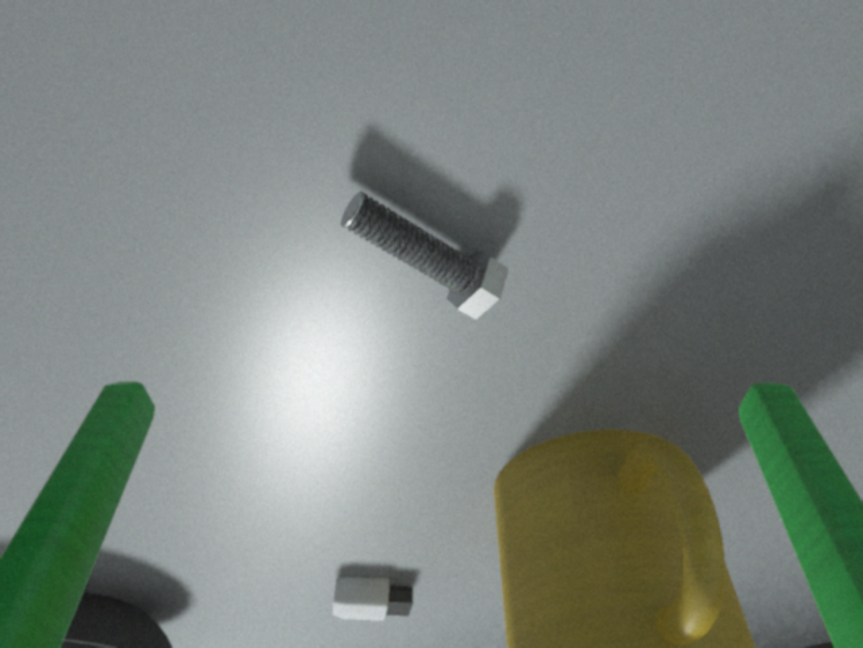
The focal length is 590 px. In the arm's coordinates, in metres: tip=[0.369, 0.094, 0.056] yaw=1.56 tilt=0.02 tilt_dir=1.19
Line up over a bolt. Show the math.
Bolt: at (429, 254)
Going straight down, the gripper lands at: (439, 206)
Error right in the image ≈ -0.002 m
Error up in the image ≈ -0.006 m
Image right, in the arm's axes = (cos(yaw), sin(yaw)) = (cos(1.56), sin(1.56)) = (0.011, 1.000)
Image up, in the arm's axes = (-sin(yaw), cos(yaw)) = (-1.000, 0.011)
Move = error right × image right + error up × image up = -0.002 × (0.011, 1.000) + (-0.006) × (-1.000, 0.011) = (0.006, -0.002) m
Target = tip + move = (0.369, 0.094) + (0.006, -0.002) = (0.375, 0.092) m
Distance to move = √(0.006² + (-0.002)²) = 0.006 m
Lined up to begin with (within 0.02 m)? 0.006 < 0.02, so yes
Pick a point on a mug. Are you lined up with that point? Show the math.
Mug: at (612, 547)
Going straight down, the gripper lands at: (439, 206)
Error right in the image ≈ 0.054 m
Error up in the image ≈ -0.097 m
Image right, in the arm's axes = (cos(yaw), sin(yaw)) = (cos(1.56), sin(1.56)) = (0.011, 1.000)
Image up, in the arm's axes = (-sin(yaw), cos(yaw)) = (-1.000, 0.011)
Move = error right × image right + error up × image up = 0.054 × (0.011, 1.000) + (-0.097) × (-1.000, 0.011) = (0.098, 0.053) m
Target = tip + move = (0.369, 0.094) + (0.098, 0.053) = (0.467, 0.147) m
Distance to move = √(0.098² + 0.053²) = 0.111 m
Lined up (within 0.02 m)? 0.111 ≥ 0.02, so no
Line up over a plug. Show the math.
Plug: at (371, 598)
Going straight down, the gripper lands at: (439, 206)
Error right in the image ≈ -0.036 m
Error up in the image ≈ -0.225 m
Image right, in the arm's axes = (cos(yaw), sin(yaw)) = (cos(1.56), sin(1.56)) = (0.011, 1.000)
Image up, in the arm's axes = (-sin(yaw), cos(yaw)) = (-1.000, 0.011)
Move = error right × image right + error up × image up = -0.036 × (0.011, 1.000) + (-0.225) × (-1.000, 0.011) = (0.225, -0.038) m
Target = tip + move = (0.369, 0.094) + (0.225, -0.038) = (0.594, 0.056) m
Distance to move = √(0.225² + (-0.038)²) = 0.228 m
Lined up to begin with (within 0.02 m)? 0.228 ≥ 0.02, so no
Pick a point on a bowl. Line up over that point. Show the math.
Bowl: at (112, 625)
Going straight down, the gripper lands at: (439, 206)
Error right in the image ≈ -0.166 m
Error up in the image ≈ -0.233 m
Image right, in the arm's axes = (cos(yaw), sin(yaw)) = (cos(1.56), sin(1.56)) = (0.011, 1.000)
Image up, in the arm's axes = (-sin(yaw), cos(yaw)) = (-1.000, 0.011)
Move = error right × image right + error up × image up = -0.166 × (0.011, 1.000) + (-0.233) × (-1.000, 0.011) = (0.231, -0.169) m
Target = tip + move = (0.369, 0.094) + (0.231, -0.169) = (0.600, -0.075) m
Distance to move = √(0.231² + (-0.169)²) = 0.286 m
Lined up to begin with (within 0.02 m)? 0.286 ≥ 0.02, so no
